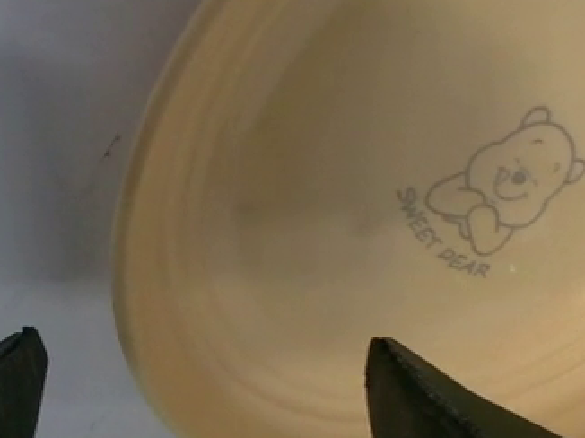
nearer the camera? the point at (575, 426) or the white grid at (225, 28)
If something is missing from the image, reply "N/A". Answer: N/A
is there an orange plate here Answer: yes
How far is it from the point at (200, 13) over to the point at (404, 426)? Give it in inches. Answer: 3.3 inches
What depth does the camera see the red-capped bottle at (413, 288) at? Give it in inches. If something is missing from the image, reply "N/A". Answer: N/A
